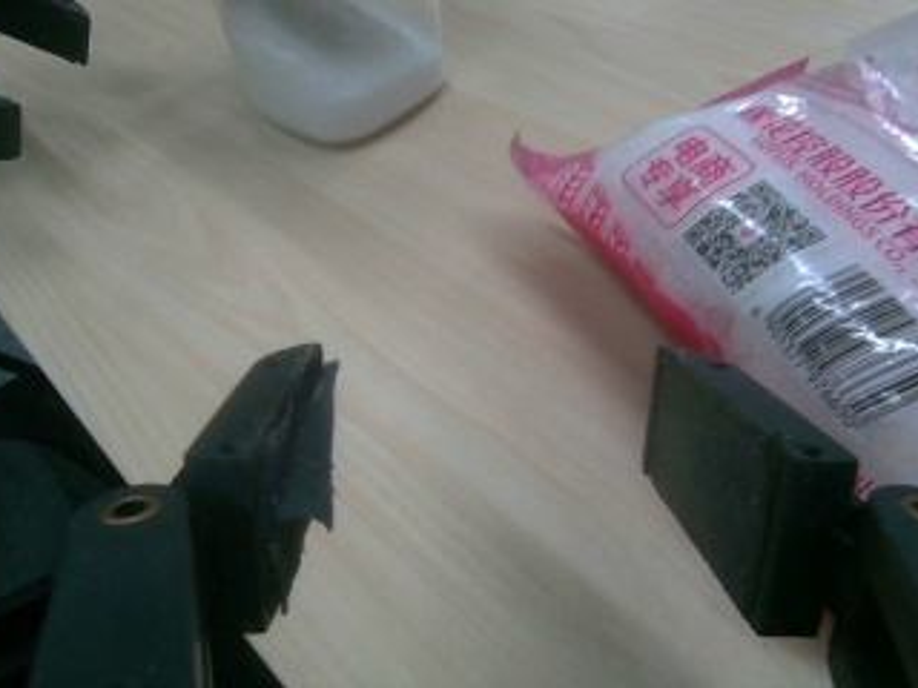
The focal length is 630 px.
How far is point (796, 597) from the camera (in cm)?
7.0
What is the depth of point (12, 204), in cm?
25.2
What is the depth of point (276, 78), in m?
0.232
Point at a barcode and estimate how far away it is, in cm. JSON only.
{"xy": [862, 342], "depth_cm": 11.6}
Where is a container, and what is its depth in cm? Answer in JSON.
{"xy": [342, 64], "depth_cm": 22.8}
